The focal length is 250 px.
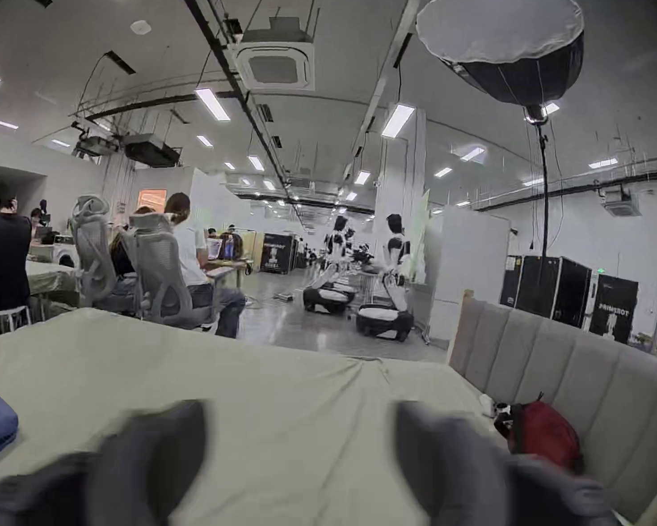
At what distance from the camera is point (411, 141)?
18.963 feet

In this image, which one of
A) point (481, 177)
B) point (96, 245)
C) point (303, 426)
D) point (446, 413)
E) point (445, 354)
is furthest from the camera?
point (481, 177)

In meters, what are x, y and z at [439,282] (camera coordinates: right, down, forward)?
(1.389, 0.214, 3.008)

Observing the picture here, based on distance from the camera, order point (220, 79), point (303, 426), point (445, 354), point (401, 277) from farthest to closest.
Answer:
1. point (220, 79)
2. point (401, 277)
3. point (445, 354)
4. point (303, 426)

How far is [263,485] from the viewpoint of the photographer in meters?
0.334

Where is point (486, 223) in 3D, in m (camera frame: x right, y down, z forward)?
(2.036, -0.537, 2.875)

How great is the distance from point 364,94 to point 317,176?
3525mm

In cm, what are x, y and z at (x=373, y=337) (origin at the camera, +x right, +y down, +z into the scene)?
(55.4, 89.2, 295.5)

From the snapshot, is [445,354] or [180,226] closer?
[180,226]

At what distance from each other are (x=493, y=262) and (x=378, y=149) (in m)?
5.005

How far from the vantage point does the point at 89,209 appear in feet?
3.653

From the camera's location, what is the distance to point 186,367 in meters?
0.703

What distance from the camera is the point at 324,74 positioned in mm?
4599

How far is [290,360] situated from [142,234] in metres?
0.998

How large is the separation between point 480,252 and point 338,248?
200.8 centimetres

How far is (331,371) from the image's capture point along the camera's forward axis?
2.938 ft

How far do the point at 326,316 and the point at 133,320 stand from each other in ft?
9.758

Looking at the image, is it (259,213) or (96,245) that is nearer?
(96,245)

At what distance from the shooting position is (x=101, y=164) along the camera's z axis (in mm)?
5004

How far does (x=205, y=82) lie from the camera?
3940mm

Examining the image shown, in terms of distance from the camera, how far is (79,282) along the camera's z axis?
1160 mm

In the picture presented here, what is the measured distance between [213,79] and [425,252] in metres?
5.041
